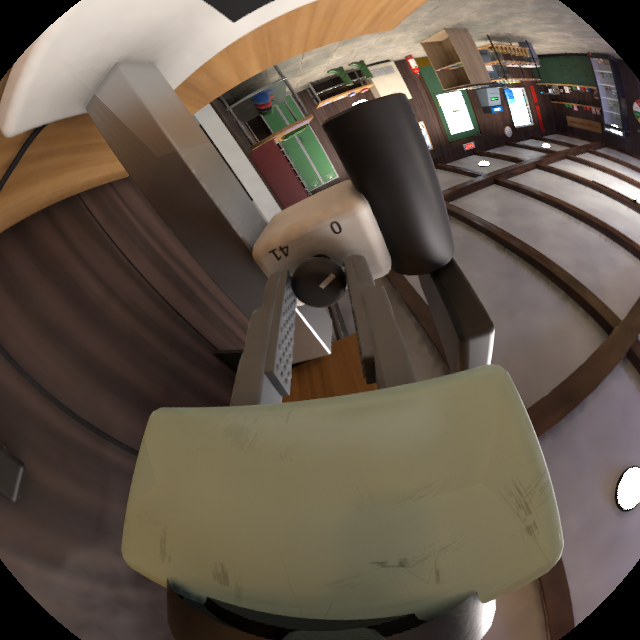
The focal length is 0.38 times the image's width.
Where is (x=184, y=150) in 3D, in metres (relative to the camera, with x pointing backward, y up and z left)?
(-0.092, 0.091, 0.073)

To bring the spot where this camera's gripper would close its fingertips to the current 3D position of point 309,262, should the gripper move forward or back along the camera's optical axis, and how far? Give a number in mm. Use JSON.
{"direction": "back", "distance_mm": 27}

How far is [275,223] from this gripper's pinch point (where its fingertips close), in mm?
36

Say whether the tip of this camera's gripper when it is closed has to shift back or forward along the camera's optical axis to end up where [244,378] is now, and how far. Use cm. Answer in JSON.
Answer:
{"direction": "back", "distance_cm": 6.0}

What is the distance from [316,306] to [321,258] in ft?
0.079

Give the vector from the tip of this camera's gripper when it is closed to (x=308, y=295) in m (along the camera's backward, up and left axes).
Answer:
(0.019, -0.022, 0.004)

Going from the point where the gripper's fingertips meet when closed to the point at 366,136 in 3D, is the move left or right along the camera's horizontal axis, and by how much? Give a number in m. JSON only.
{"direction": "right", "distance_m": 0.021}

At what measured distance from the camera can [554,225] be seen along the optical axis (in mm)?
1560

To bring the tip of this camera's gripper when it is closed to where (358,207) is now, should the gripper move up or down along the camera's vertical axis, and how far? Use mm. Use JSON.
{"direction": "up", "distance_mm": 19}

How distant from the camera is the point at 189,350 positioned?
1.033 ft

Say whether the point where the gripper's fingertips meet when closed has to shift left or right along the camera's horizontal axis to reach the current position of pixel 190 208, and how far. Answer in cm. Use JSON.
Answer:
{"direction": "left", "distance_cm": 7.3}

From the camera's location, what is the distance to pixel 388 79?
2605 mm

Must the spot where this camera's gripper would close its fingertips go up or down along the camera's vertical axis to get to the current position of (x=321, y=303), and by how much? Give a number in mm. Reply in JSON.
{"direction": "down", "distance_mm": 26}

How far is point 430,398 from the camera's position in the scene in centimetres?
3.8

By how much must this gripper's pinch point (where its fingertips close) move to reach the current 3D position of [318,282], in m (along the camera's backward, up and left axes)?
(0.025, -0.017, 0.000)

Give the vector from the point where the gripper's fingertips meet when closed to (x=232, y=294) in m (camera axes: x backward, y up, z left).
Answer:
(-0.027, -0.016, 0.059)

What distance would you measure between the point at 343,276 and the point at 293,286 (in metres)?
0.023

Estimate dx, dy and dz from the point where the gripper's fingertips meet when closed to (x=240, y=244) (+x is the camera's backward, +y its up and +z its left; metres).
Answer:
(0.001, 0.010, 0.045)

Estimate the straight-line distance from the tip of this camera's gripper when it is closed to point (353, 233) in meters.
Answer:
0.027

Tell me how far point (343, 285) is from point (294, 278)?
22 millimetres
